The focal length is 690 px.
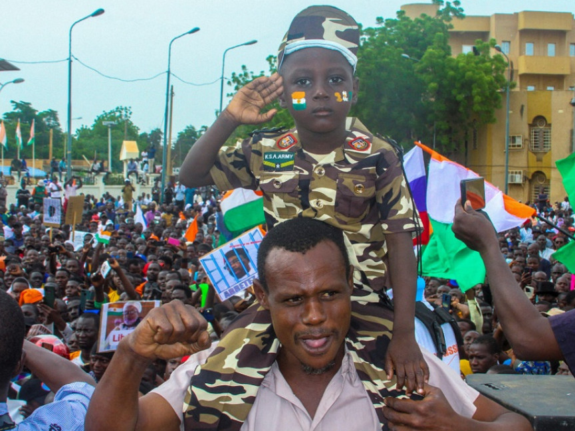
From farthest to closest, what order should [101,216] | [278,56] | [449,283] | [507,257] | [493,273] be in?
[101,216] → [507,257] → [449,283] → [278,56] → [493,273]

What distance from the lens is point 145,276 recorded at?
452 inches

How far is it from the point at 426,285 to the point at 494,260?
324 inches

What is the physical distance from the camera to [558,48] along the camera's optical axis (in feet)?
174

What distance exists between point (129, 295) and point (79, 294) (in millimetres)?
1118

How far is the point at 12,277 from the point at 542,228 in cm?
1262

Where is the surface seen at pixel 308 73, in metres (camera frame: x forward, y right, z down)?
(2.93, 0.09, -0.60)

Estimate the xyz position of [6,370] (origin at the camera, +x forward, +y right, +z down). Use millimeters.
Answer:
(2660, -1060, 587)

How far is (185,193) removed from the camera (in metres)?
29.3

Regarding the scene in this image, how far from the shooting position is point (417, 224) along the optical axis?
9.66ft

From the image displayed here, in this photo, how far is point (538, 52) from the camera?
5288cm

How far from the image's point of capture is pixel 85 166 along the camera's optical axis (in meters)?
67.0

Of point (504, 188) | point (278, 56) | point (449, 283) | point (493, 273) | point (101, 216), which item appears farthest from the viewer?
point (504, 188)

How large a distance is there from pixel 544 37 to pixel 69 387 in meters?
56.0

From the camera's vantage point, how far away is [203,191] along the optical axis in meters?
36.0

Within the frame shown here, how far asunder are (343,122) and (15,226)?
1519cm

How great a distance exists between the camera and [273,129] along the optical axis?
126 inches

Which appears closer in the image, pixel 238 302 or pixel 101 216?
pixel 238 302

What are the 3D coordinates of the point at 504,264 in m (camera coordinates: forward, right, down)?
(2.56, 0.81, 0.18)

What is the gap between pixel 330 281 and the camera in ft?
8.26

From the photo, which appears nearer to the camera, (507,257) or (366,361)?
(366,361)

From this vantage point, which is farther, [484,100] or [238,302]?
[484,100]

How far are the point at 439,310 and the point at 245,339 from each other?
264 centimetres
